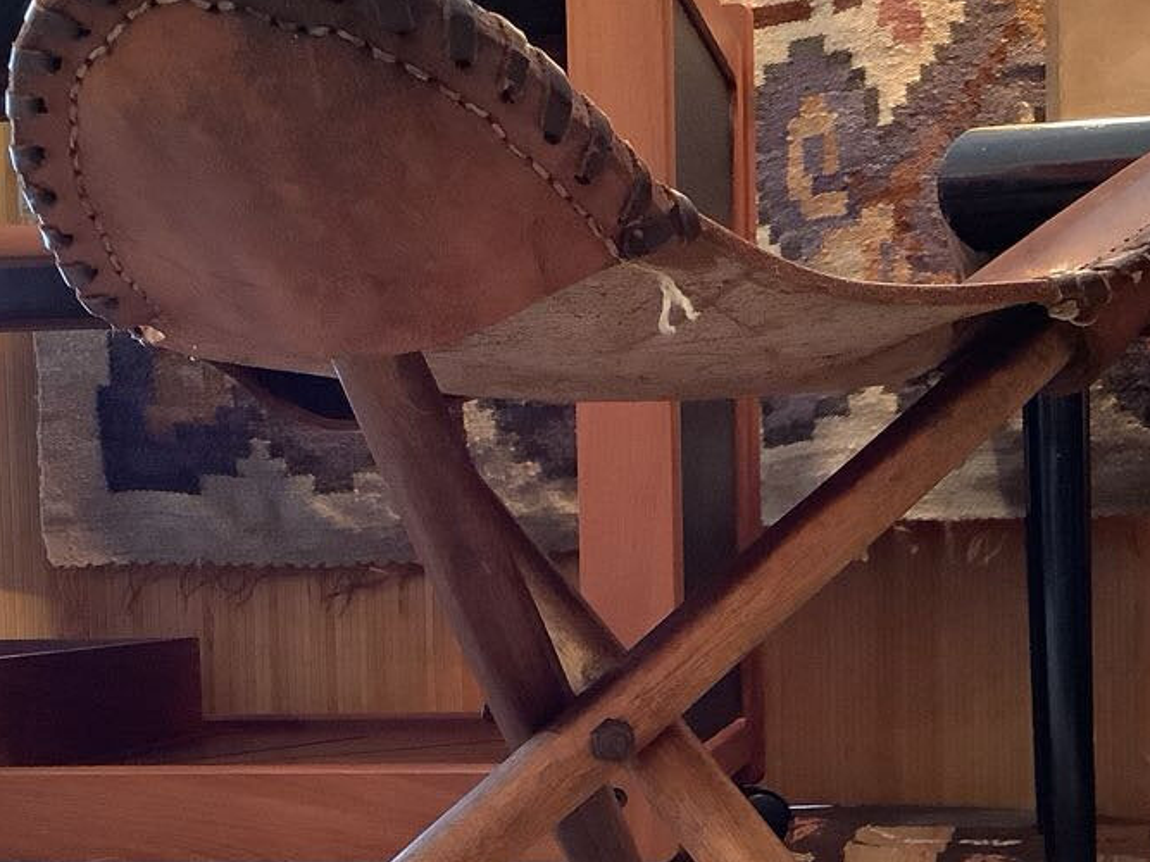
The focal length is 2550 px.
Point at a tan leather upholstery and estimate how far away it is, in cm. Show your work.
Location: (478, 197)
Endpoints: (9, 107), (1149, 311)
Size in the image = √((1149 − 9)² + (311 − 107)²) = 1158 px
Physical size ≈ 34.6 cm
Distance = focal length × physical size / size in the image = 2550 × 34.6 / 1158 = 76.2 cm
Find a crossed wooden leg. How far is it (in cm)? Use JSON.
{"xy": [681, 800], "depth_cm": 87.2}
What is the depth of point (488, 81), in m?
0.736
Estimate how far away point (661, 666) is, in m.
0.865
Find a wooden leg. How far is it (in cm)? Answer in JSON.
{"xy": [514, 809], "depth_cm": 86.6}
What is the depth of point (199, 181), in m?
0.754
